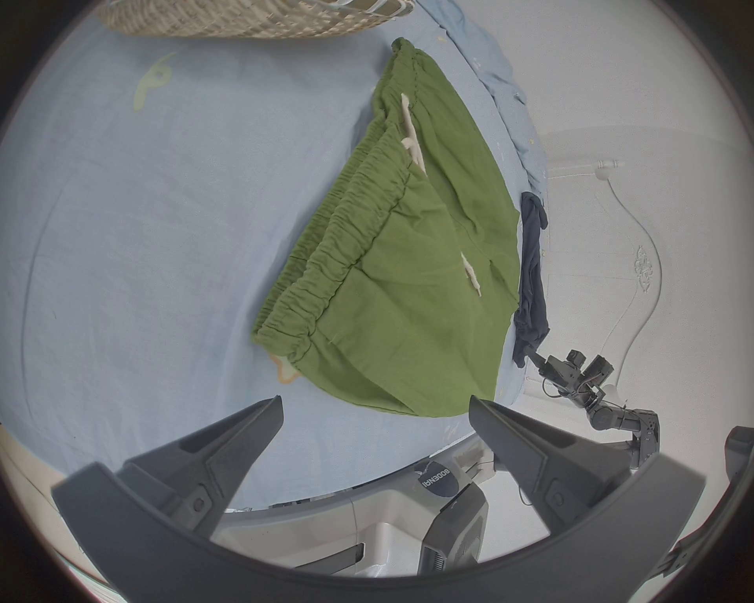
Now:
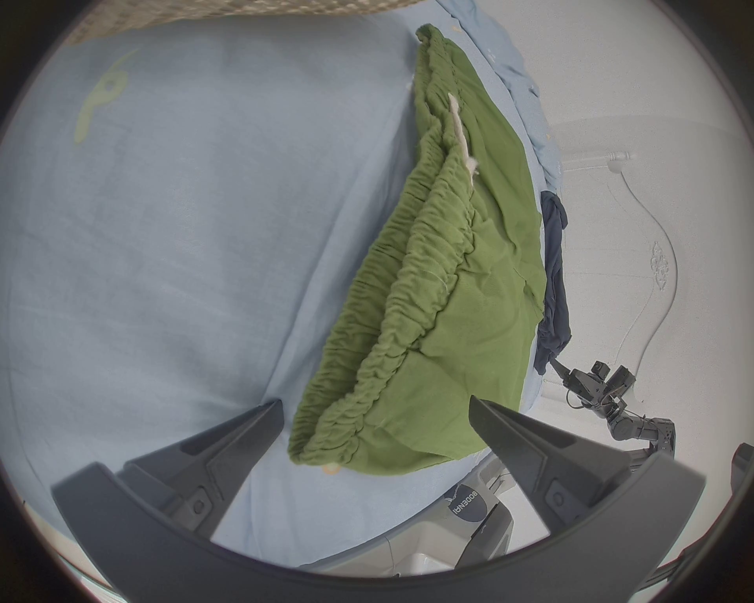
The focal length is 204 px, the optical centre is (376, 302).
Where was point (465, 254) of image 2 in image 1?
[397, 200]
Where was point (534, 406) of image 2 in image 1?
[518, 401]
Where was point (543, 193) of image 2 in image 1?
[524, 194]
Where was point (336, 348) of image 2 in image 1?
[297, 257]
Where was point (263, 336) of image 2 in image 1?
[247, 244]
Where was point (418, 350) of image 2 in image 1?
[361, 268]
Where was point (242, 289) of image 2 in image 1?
[238, 211]
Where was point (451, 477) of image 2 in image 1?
[417, 442]
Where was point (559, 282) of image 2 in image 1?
[536, 277]
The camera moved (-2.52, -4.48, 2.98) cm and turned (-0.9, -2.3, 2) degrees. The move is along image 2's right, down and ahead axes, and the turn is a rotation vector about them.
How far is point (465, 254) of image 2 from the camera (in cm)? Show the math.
In image 1: (397, 200)
Lens distortion: small
Corrected for the turn = (397, 200) rotated by (0.9, 2.3, -2) degrees = (402, 195)
Parallax in x = 402 − 465 = -63 px
Pixels from centre = 402 − 376 = 26 px
Depth = (focal length × move right − pixels from centre × move ahead) / parallax = (204 × (-2.52) − 26 × 2.98) / (-63) = (-514.08 − 77.48) / (-63) = -591.56 / (-63) = 9.4 cm
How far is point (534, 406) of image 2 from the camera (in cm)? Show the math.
In image 1: (518, 401)
Lens distortion: too large to triangulate
Estimated depth ≈ 71.4 cm
